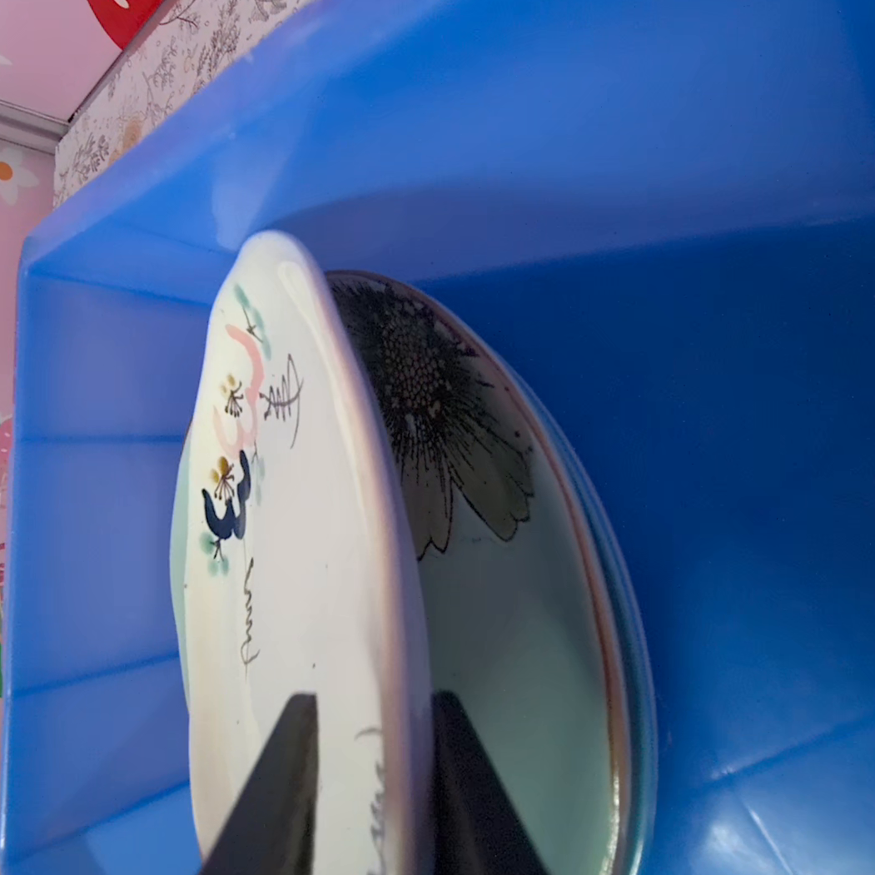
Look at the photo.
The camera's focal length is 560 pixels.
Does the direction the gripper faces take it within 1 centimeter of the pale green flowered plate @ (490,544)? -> no
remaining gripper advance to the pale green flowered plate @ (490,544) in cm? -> 3.3
